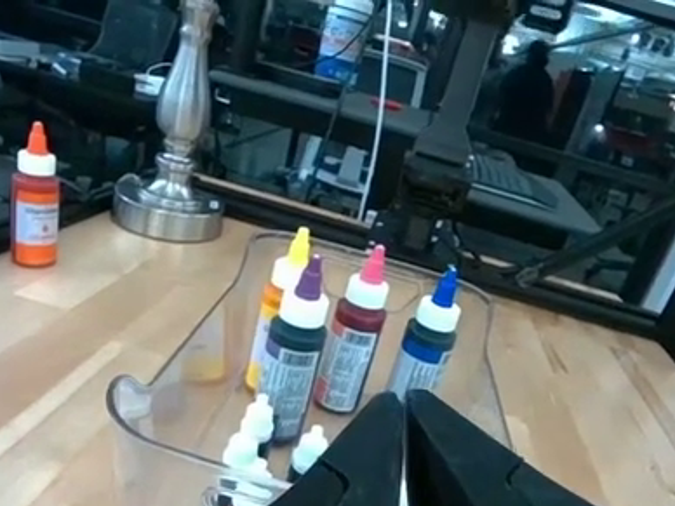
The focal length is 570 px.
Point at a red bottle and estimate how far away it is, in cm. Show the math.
Location: (360, 306)
Edge pixels: (331, 411), (381, 245)
Size in pixels = √((381 - 331)² + (411 - 245)²) = 173 px
Physical size ≈ 12.3 cm
Distance = focal length × physical size / size in pixels = 570 × 12.3 / 173 = 40.5 cm
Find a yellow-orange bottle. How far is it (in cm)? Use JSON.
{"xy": [284, 280], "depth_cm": 36.5}
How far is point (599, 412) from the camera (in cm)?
51.9
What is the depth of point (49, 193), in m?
0.471
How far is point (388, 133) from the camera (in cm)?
99.2
